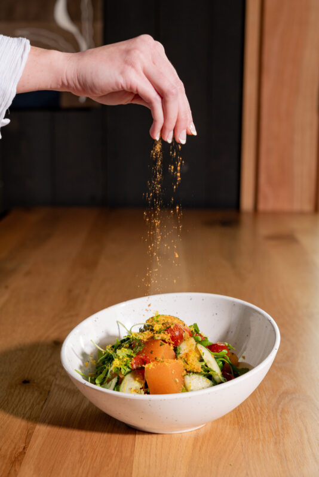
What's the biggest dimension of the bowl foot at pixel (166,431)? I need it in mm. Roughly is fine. About 81 mm.
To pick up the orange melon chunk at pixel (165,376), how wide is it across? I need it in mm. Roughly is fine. About 37 mm.
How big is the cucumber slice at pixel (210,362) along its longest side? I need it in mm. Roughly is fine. About 46 mm.
